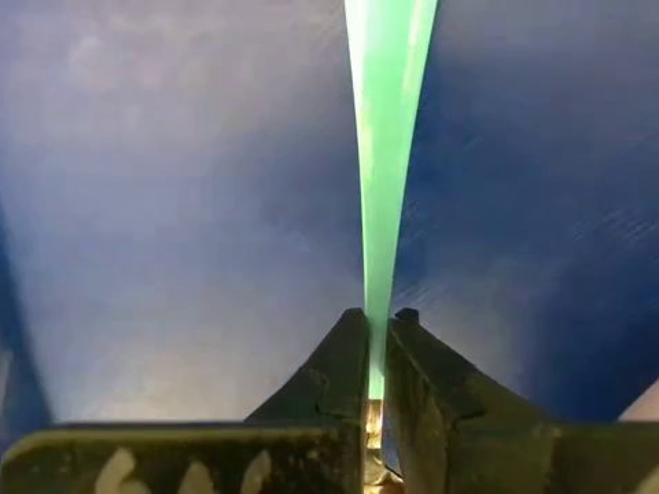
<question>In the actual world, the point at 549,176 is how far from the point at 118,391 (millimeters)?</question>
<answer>approx 150mm</answer>
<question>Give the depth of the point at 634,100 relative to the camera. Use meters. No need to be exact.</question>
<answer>Looks like 0.10m.</answer>
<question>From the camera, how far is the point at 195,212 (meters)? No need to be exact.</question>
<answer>Maybe 0.12m.</answer>
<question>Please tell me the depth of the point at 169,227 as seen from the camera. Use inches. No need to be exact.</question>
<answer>It's 5in away.</answer>
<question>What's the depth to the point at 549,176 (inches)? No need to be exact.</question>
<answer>Its depth is about 4in.</answer>
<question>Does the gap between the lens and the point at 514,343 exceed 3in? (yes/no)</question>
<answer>Yes.</answer>
